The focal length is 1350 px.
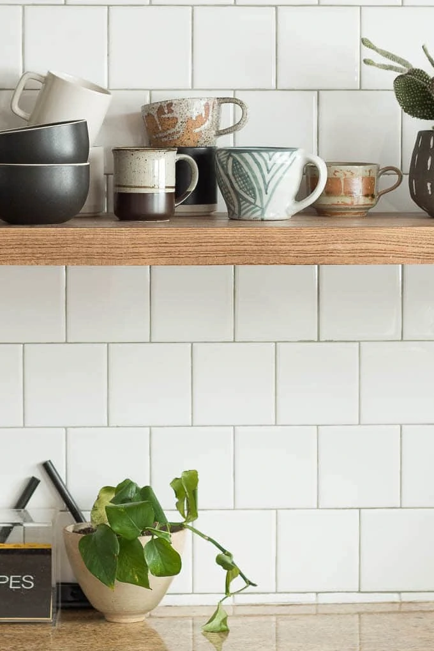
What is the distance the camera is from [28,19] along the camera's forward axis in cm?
205

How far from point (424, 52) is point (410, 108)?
10cm

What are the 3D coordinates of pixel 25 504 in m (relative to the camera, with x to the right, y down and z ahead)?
(-0.30, 0.28, 2.10)

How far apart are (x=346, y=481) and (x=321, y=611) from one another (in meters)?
0.20

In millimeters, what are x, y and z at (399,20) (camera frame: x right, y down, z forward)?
(284, -473, 2075)

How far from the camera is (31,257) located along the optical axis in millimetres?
1769

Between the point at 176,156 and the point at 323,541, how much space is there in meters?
0.67

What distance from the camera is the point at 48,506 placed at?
2.12 metres

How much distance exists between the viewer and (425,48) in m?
2.02

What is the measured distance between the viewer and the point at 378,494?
7.01 feet

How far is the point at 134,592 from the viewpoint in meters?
1.98

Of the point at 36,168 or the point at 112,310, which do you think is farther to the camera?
the point at 112,310

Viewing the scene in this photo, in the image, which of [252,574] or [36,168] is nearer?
[36,168]

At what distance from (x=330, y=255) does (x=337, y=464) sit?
462 mm

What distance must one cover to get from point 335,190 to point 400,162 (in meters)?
0.19

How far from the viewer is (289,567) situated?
2128mm

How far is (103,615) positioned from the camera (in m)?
2.03

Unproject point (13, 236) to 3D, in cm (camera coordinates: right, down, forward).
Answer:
(-27, -12, 177)

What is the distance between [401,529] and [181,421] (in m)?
0.38

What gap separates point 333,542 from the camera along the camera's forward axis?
84.0 inches
